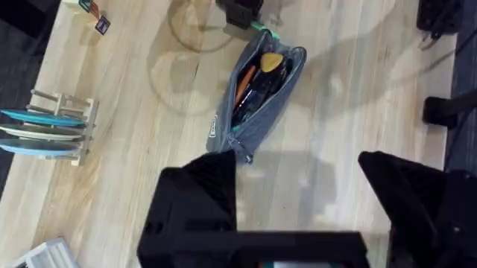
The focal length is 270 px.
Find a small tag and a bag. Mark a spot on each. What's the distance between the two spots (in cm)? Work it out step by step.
Small tag: at (212, 135), depth ≈ 44.8 cm
Bag: at (242, 140), depth ≈ 40.8 cm
Difference in the image plane ≈ 4.9 cm
Depth difference = 44.8 - 40.8 = 4.0 cm
Total distance = √(difference in the image plane² + depth difference²) = √(4.9² + 4.0²) = 6.3 cm
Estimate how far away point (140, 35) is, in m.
0.534
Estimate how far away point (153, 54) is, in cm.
52.5
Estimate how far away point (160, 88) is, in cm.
51.4
